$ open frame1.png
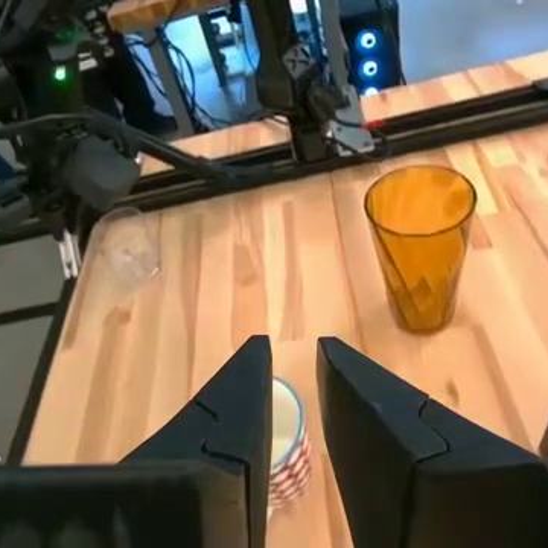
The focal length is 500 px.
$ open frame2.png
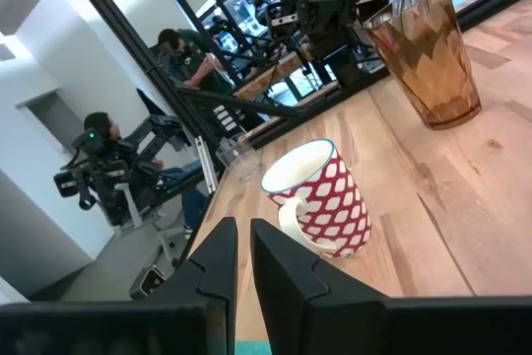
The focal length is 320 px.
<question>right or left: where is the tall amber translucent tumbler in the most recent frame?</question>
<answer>right</answer>
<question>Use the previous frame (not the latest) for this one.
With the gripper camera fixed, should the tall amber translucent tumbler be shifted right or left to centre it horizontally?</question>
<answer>left</answer>
